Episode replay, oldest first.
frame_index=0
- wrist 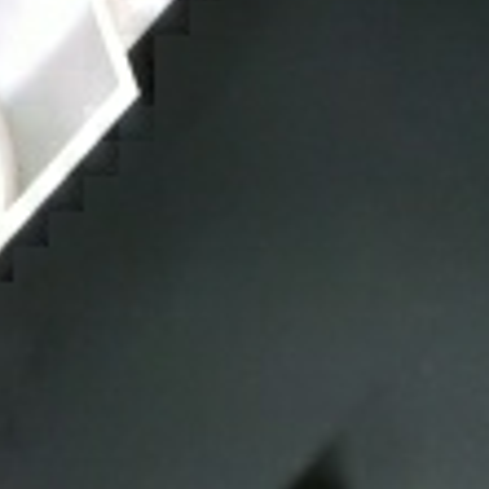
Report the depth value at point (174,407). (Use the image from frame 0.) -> about 233 mm
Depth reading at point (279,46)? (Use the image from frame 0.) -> about 230 mm
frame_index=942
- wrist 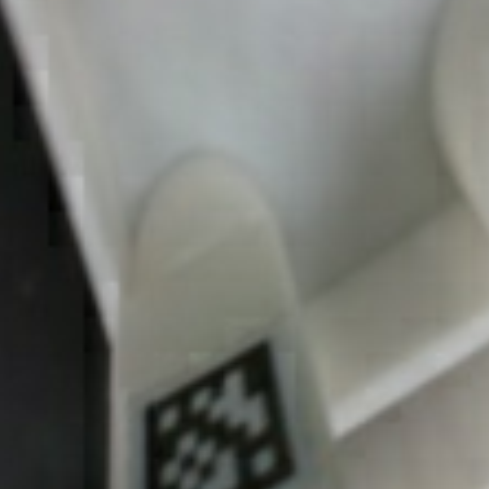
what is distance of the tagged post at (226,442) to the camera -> about 94 mm
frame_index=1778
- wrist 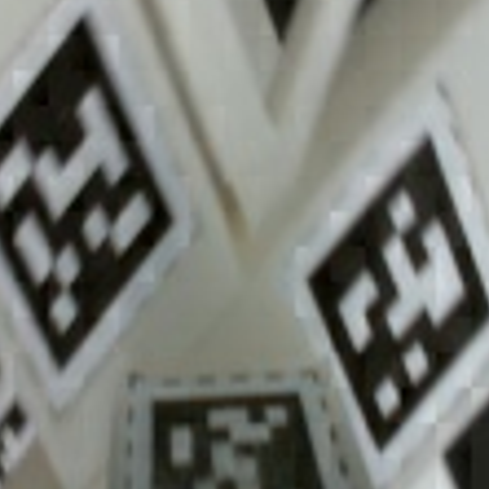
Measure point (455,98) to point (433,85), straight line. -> about 3 mm
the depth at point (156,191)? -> about 97 mm
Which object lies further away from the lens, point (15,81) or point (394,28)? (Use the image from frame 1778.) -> point (394,28)
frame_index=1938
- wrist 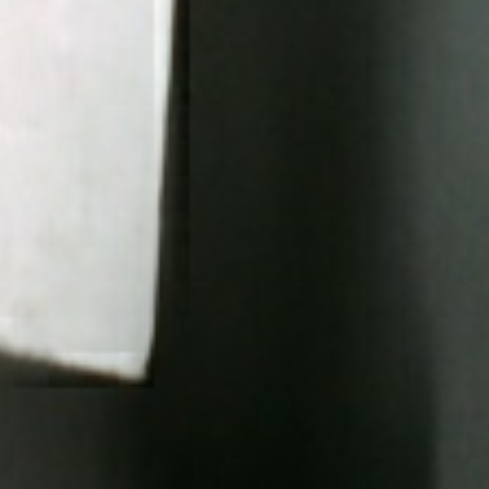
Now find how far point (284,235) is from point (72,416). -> about 31 mm
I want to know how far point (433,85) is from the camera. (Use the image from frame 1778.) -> about 100 mm
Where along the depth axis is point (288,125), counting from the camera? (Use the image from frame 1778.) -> about 107 mm
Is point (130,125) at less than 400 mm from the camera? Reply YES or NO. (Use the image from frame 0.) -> YES
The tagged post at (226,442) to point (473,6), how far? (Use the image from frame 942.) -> about 76 mm
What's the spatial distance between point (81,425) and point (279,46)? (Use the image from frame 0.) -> about 97 mm
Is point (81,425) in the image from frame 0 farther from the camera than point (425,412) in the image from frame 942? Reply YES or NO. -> YES
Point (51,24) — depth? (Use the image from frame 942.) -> about 117 mm
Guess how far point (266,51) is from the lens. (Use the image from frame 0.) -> about 230 mm
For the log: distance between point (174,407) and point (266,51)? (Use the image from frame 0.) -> about 74 mm
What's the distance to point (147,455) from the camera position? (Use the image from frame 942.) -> about 98 mm
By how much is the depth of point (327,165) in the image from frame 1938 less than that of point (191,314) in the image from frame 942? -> 25 mm
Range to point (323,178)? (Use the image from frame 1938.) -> about 89 mm
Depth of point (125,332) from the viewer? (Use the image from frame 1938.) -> about 90 mm
